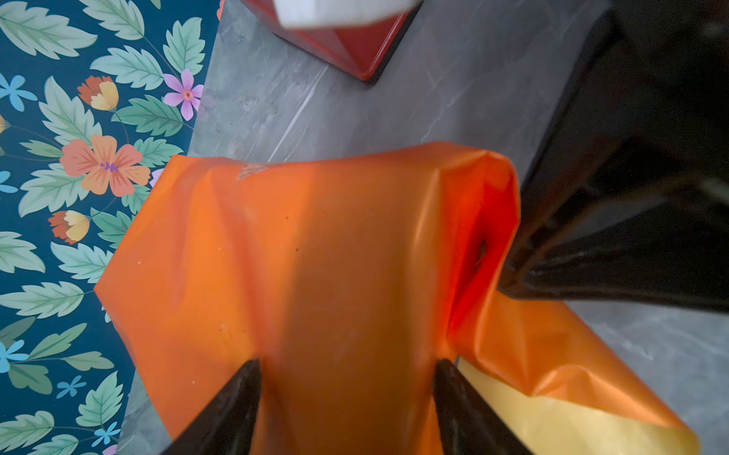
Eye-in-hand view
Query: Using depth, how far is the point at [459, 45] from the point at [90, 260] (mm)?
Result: About 473 millimeters.
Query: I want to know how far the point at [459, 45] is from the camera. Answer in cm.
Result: About 14.2 centimeters.
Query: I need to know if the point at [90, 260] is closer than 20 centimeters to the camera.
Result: Nope.
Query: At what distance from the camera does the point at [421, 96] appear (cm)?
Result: About 15.2 centimeters.
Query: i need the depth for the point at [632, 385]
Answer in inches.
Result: About 3.1 inches.
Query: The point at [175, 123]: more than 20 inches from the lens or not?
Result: Nope.
